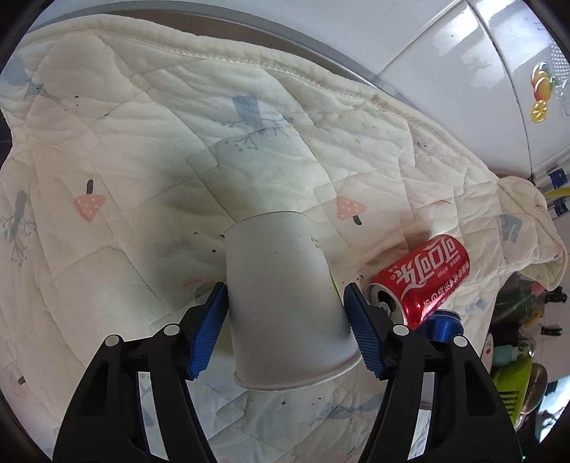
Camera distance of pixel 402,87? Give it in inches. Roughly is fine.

The depth is 5 inches.

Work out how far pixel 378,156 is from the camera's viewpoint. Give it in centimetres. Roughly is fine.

I'd say 15 centimetres.

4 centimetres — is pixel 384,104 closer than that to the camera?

no

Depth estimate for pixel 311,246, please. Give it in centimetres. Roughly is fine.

Close to 11 centimetres.

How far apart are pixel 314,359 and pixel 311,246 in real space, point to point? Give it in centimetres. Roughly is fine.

I'd say 6 centimetres.

